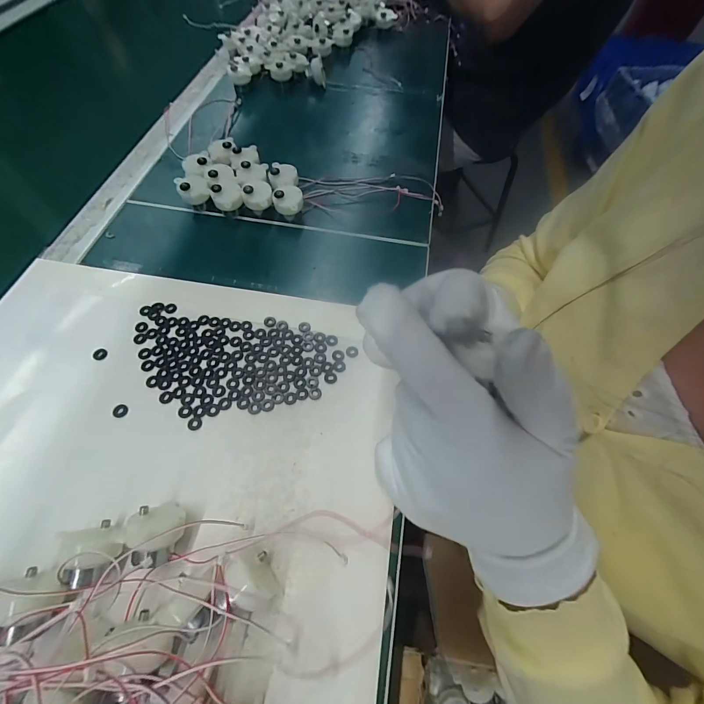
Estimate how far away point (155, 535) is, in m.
0.193
